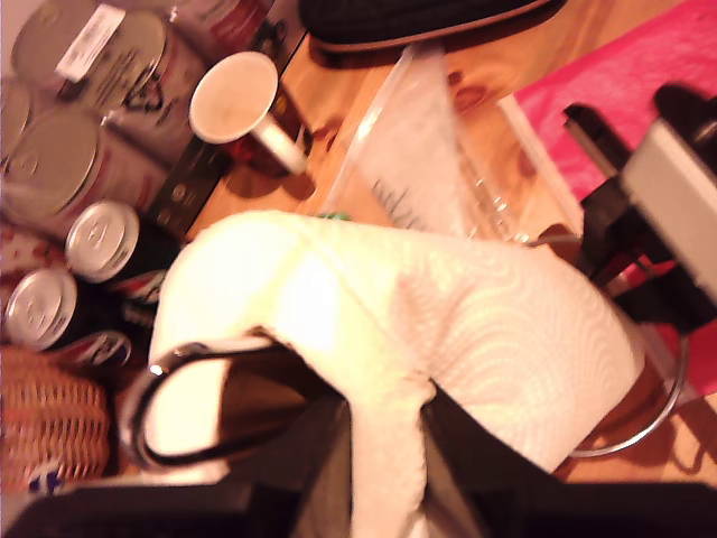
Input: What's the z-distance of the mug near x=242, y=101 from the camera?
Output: The distance between the lens and the mug near x=242, y=101 is 41.7 cm.
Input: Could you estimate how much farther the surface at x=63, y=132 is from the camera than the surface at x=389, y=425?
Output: The depth gap between the surface at x=389, y=425 and the farther surface at x=63, y=132 is 32.0 cm.
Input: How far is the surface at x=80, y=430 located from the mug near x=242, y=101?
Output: The actual distance between the surface at x=80, y=430 and the mug near x=242, y=101 is close to 29.4 cm.
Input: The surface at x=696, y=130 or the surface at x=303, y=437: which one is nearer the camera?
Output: Depth-wise, of the surface at x=696, y=130 and the surface at x=303, y=437, the nearer is the surface at x=303, y=437.
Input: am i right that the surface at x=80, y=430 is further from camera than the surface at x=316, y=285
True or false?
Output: true
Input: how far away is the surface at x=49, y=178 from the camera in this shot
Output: The depth of the surface at x=49, y=178 is 40.3 cm.
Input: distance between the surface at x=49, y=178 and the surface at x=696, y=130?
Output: The 3D distance between the surface at x=49, y=178 and the surface at x=696, y=130 comes to 43.1 cm.
